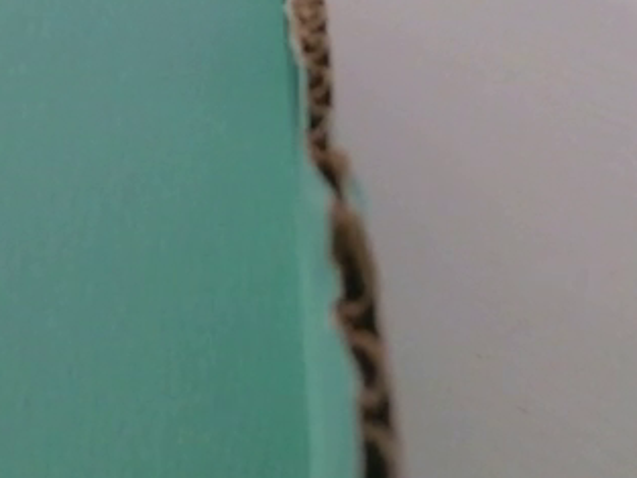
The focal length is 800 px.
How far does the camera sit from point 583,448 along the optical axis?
0.184 metres

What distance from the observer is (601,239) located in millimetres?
204

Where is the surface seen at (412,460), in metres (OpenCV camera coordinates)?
(0.023, 0.055, 0.192)

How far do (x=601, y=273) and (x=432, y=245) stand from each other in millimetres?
44

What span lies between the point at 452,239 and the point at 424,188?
0.017 metres

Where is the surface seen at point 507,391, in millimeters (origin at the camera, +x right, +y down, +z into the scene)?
(47, 38, 194)

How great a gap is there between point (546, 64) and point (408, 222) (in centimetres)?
6.2

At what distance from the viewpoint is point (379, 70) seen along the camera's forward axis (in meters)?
0.239

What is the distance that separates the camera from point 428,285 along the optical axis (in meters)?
0.209

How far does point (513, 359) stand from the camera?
0.197m

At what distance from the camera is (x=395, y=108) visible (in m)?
0.233

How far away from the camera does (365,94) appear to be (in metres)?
0.237

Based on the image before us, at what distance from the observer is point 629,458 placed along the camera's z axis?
18.1 centimetres

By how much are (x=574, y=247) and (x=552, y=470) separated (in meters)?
0.058

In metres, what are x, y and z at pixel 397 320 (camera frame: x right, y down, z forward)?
(0.021, 0.021, 0.207)

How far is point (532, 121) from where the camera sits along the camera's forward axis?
0.727ft
